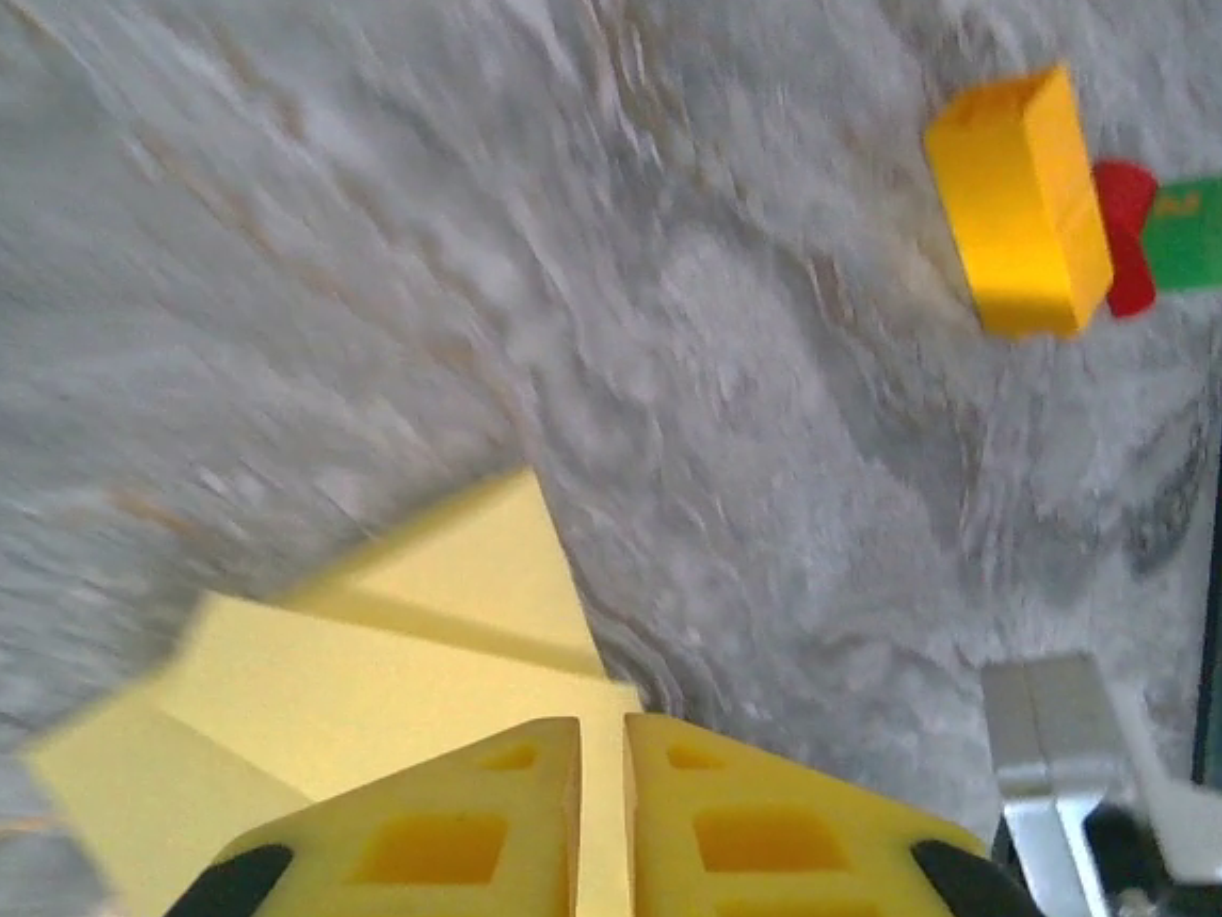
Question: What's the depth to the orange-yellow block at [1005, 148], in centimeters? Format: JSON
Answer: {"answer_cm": 24.4}

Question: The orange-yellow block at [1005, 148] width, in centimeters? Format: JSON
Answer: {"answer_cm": 4.4}

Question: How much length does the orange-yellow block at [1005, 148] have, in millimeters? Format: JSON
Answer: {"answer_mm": 81}

